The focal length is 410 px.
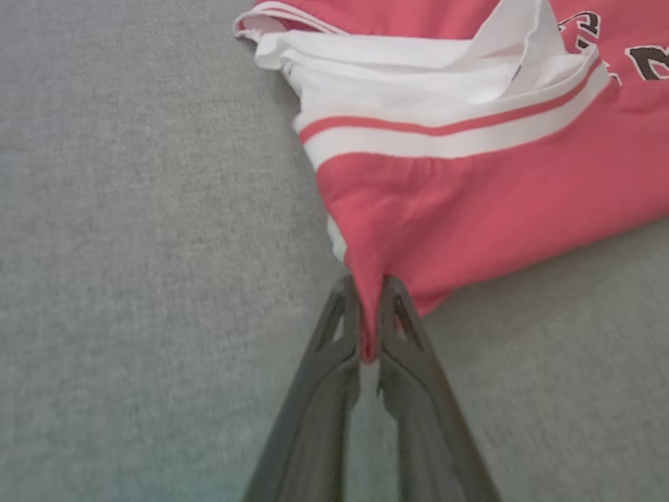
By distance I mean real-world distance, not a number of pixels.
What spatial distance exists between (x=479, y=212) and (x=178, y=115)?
0.118m

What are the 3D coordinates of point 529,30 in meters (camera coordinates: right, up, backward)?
(0.076, 0.087, -0.155)

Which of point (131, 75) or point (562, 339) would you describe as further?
point (131, 75)

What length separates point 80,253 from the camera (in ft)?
0.420

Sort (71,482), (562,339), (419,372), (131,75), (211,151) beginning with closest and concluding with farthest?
1. (419,372)
2. (71,482)
3. (562,339)
4. (211,151)
5. (131,75)

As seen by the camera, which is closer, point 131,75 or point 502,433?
point 502,433

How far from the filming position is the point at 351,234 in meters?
0.107

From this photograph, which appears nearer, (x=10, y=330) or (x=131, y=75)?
(x=10, y=330)

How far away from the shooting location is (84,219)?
0.134m

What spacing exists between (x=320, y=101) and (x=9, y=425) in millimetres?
122

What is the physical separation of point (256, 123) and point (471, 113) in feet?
0.267

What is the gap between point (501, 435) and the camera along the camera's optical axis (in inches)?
4.43

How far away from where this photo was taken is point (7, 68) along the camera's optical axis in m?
0.172

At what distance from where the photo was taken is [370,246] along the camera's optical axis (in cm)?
10.6

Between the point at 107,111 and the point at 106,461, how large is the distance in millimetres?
123

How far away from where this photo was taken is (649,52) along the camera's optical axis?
0.753ft

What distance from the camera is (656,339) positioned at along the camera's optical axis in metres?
0.132

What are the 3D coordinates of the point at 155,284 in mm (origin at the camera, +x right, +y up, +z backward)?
(-52, -10, -125)

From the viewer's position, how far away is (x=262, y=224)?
0.139m

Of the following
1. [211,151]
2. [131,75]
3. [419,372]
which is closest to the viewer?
[419,372]

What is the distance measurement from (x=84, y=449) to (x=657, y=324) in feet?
0.589

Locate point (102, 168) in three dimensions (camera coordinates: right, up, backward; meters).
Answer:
(-0.078, 0.028, -0.146)

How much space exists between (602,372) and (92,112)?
0.663 ft
